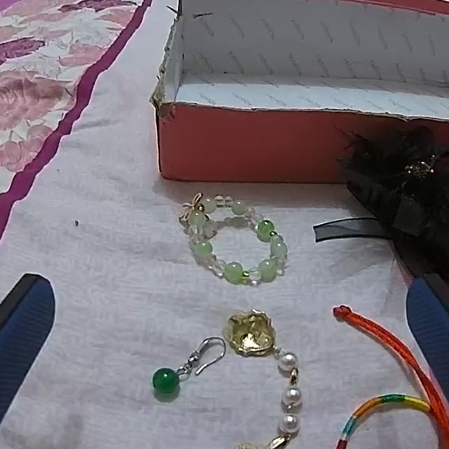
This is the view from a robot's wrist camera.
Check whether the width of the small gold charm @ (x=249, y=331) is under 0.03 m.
Yep

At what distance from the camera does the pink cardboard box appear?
Looks like 0.360 m.

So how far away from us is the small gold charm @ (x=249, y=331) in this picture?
Approximately 0.150 m.

